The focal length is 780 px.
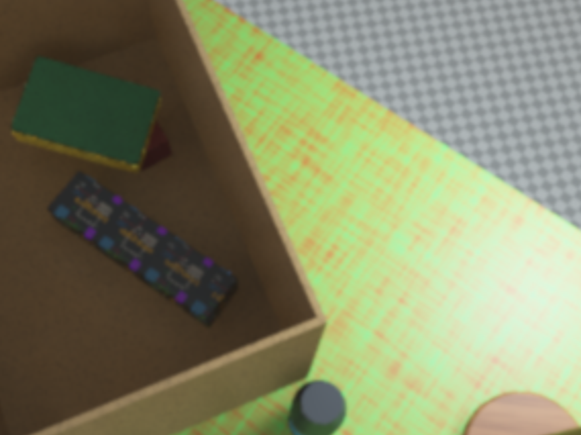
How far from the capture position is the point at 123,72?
778mm

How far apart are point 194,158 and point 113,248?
4.99 inches

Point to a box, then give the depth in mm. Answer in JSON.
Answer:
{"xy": [143, 248], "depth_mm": 678}

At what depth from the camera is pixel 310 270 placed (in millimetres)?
715

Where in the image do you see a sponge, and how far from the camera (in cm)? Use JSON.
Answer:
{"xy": [86, 115], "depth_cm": 68.6}

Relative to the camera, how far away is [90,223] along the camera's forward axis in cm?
68.4

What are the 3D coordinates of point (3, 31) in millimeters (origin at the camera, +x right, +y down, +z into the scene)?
(-256, -165, 692)

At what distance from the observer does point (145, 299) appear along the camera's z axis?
0.697m

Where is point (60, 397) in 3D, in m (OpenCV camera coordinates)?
(-0.200, 0.156, 0.664)

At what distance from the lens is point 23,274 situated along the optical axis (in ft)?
2.301

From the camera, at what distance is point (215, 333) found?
0.688m

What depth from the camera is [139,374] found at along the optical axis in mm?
673

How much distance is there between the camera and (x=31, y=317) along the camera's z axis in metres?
0.688

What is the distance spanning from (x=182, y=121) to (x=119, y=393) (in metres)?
0.267

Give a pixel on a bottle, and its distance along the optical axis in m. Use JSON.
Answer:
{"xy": [317, 411], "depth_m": 0.557}
